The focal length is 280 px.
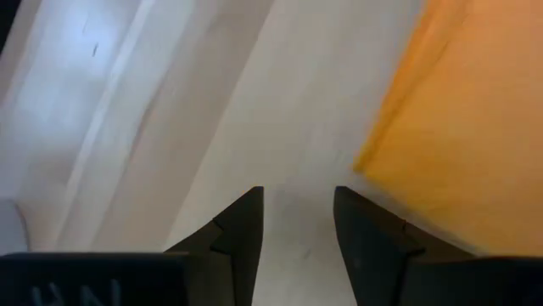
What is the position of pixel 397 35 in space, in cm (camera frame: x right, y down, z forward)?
(4.8, -4.7, 10.6)

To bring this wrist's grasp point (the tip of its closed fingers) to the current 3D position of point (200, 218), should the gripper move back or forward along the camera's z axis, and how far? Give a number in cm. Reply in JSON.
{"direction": "forward", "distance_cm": 2.3}

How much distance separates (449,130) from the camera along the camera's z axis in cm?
9.6

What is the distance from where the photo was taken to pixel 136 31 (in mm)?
165

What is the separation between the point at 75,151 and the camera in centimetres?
17.6

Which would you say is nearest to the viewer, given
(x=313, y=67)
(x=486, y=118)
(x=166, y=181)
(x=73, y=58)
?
(x=486, y=118)

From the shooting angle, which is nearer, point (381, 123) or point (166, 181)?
point (381, 123)

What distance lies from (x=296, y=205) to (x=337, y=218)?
0.021m

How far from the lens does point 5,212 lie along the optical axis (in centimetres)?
19.3

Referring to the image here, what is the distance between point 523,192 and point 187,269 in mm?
103

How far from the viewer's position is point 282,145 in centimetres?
12.0

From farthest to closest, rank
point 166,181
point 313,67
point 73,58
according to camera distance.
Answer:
point 73,58 → point 166,181 → point 313,67

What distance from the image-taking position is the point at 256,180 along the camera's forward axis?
123 mm

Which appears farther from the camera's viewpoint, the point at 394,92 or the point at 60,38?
the point at 60,38

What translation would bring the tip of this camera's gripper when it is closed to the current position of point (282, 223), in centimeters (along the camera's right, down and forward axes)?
(-0.6, 1.0, 0.7)

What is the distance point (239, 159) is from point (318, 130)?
0.039 m

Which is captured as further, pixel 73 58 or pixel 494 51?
pixel 73 58

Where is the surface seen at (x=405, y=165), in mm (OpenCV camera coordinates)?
(48, 3, 100)

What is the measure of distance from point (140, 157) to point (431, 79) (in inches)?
5.72

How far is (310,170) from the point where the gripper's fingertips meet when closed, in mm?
15

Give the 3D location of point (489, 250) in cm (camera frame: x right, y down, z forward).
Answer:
(7.0, 3.0, 8.8)

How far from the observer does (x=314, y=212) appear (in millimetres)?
112

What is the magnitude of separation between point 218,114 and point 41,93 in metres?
0.157

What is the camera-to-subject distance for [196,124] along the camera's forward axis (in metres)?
0.140

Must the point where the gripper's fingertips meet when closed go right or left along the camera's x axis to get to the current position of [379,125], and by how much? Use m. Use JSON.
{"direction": "right", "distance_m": 0.030}

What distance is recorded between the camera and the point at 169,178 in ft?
0.470
